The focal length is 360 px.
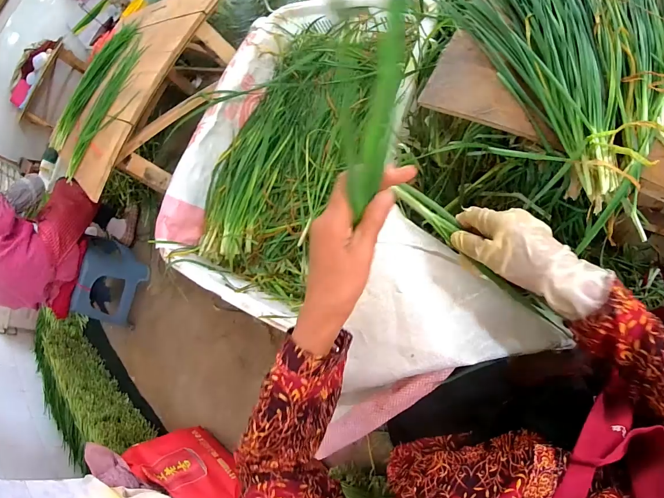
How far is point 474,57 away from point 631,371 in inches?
15.74

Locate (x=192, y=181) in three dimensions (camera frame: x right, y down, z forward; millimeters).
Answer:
(-313, -141, 737)

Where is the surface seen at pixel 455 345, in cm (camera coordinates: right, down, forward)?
(12.4, 10.2, 34.2)

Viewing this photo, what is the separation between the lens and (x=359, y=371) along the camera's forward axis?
0.39 meters

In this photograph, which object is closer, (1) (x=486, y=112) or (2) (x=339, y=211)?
(2) (x=339, y=211)

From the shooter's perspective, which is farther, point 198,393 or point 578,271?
point 198,393

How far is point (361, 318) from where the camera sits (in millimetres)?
385

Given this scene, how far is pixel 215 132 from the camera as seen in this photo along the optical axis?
75.6 centimetres

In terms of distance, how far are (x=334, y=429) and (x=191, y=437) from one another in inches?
28.34

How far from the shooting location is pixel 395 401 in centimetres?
37.5

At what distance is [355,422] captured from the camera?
15.50 inches

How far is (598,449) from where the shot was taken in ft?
0.58

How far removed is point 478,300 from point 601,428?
0.655 feet

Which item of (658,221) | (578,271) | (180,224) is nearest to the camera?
(578,271)

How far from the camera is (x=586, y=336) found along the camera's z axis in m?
0.24

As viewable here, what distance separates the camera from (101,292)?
143.8cm

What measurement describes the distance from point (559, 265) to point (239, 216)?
618 millimetres

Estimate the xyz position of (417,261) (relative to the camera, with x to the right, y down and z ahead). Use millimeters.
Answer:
(92, 14, 379)

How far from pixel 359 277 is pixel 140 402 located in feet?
4.68

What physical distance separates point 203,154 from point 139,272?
769 mm

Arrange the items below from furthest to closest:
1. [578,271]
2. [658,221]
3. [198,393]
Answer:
[198,393] > [658,221] > [578,271]

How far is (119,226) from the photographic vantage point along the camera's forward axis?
1311 mm
